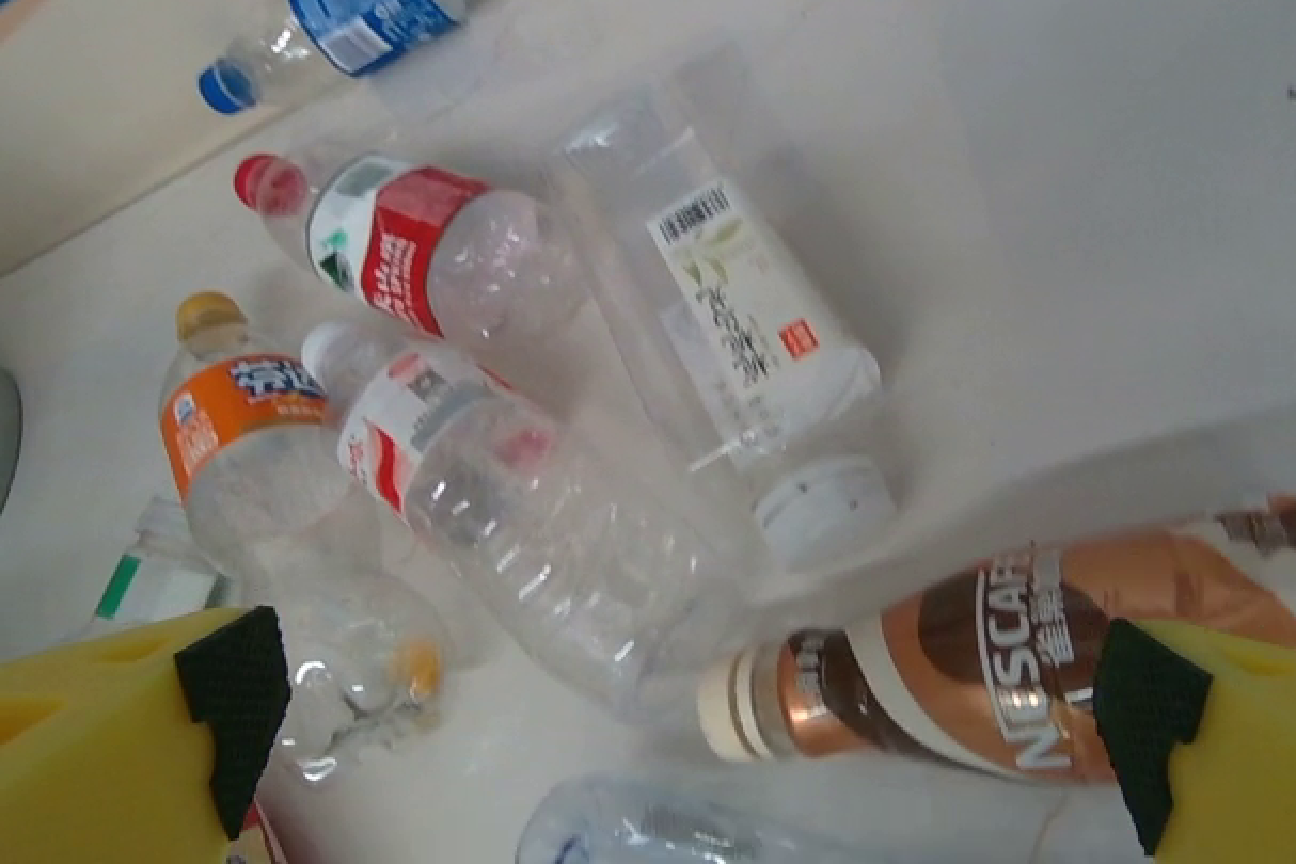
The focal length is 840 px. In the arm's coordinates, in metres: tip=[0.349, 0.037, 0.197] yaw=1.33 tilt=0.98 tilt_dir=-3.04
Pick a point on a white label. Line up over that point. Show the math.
White label: pixel (344, 212)
Spot straight below the gripper: (930, 699)
Error right in the image ≈ -0.236 m
Error up in the image ≈ 0.206 m
Image right, in the arm's axes = (cos(yaw), sin(yaw)) = (cos(1.33), sin(1.33)) = (0.238, 0.971)
Image up, in the arm's axes = (-sin(yaw), cos(yaw)) = (-0.971, 0.238)
Move = error right · image right + error up · image up = -0.236 · (0.238, 0.971) + 0.206 · (-0.971, 0.238) = (-0.256, -0.180) m
New position = tip + move = (0.349, 0.037) + (-0.256, -0.180) = (0.093, -0.143) m
Distance to move = √((-0.256)² + (-0.180)²) = 0.313 m
Lined up already (within 0.02 m)? 0.313 ≥ 0.02, so no
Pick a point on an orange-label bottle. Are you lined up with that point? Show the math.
Orange-label bottle: pixel (240, 395)
Spot straight below the gripper: (930, 699)
Error right in the image ≈ -0.269 m
Error up in the image ≈ 0.119 m
Image right, in the arm's axes = (cos(yaw), sin(yaw)) = (cos(1.33), sin(1.33)) = (0.238, 0.971)
Image up, in the arm's axes = (-sin(yaw), cos(yaw)) = (-0.971, 0.238)
Move = error right · image right + error up · image up = -0.269 · (0.238, 0.971) + 0.119 · (-0.971, 0.238) = (-0.180, -0.233) m
New position = tip + move = (0.349, 0.037) + (-0.180, -0.233) = (0.169, -0.196) m
Distance to move = √((-0.180)² + (-0.233)²) = 0.294 m
Lined up (within 0.02 m)? 0.294 ≥ 0.02, so no
